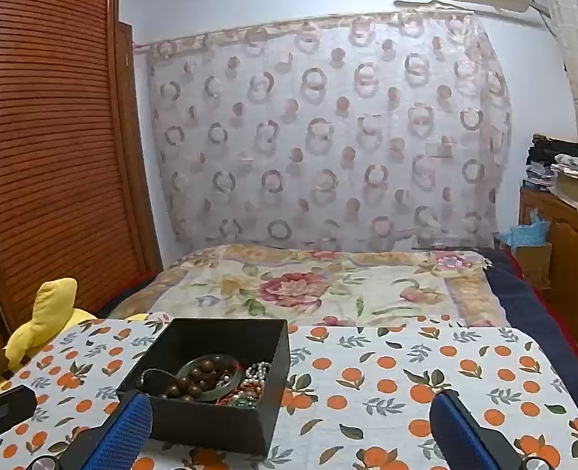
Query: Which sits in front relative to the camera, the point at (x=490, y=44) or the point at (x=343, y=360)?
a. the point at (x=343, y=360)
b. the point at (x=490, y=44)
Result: a
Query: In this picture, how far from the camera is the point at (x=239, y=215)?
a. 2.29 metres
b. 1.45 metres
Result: a
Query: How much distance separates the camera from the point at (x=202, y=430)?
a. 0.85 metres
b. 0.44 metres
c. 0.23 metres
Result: c
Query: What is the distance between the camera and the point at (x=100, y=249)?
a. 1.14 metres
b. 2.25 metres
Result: a
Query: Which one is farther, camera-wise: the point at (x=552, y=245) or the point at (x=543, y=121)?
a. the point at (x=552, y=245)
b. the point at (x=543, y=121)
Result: b
